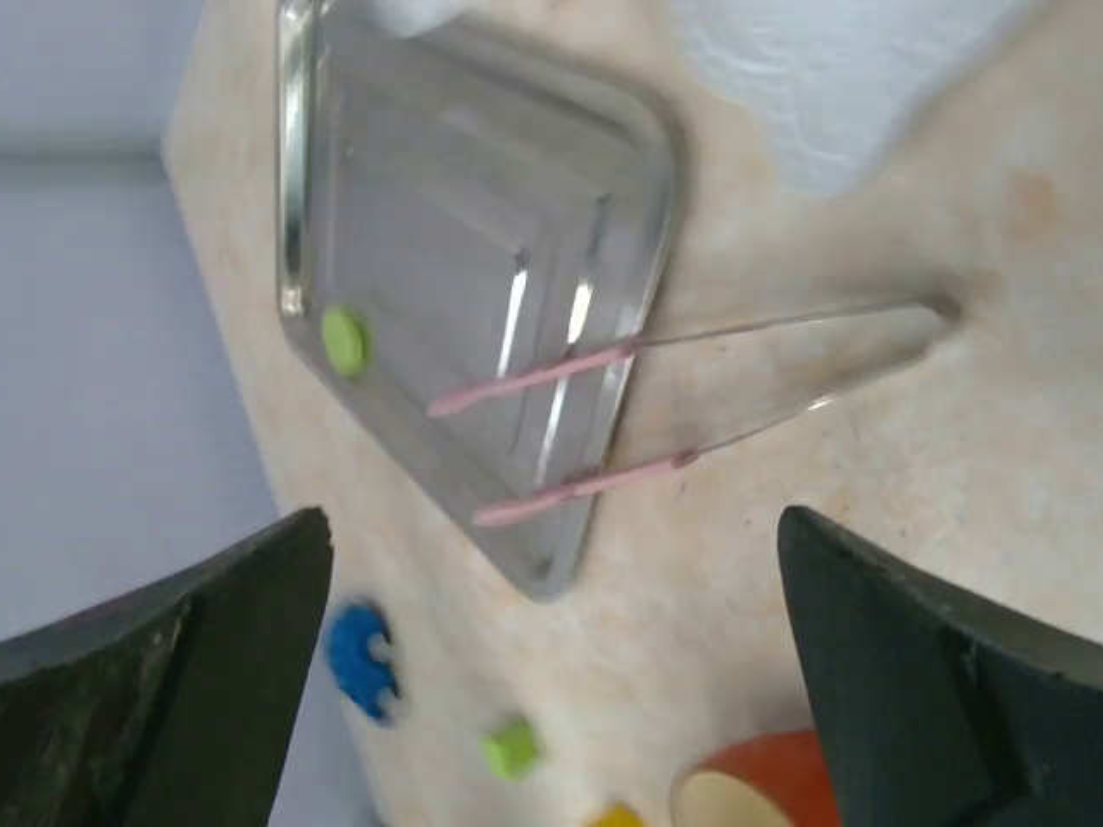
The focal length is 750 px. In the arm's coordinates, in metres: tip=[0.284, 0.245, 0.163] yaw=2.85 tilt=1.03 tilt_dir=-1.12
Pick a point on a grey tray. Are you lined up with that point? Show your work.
Grey tray: at (479, 162)
Going straight down, the gripper lands at: (884, 431)
Gap right in the picture ≈ -0.204 m
Gap up in the picture ≈ 0.103 m
Picture right, in the arm's axes = (cos(yaw), sin(yaw)) = (cos(2.85), sin(2.85)) = (-0.958, 0.287)
Picture up, in the arm's axes = (-sin(yaw), cos(yaw)) = (-0.287, -0.958)
Move = gap right · picture right + gap up · picture up = -0.204 · (-0.958, 0.287) + 0.103 · (-0.287, -0.958) = (0.166, -0.157) m
Goal = tip + move = (0.284, 0.245) + (0.166, -0.157) = (0.450, 0.088) m
Length of the move = √(0.166² + (-0.157)²) = 0.228 m
Lined up (within 0.02 m)? 0.228 ≥ 0.02, so no
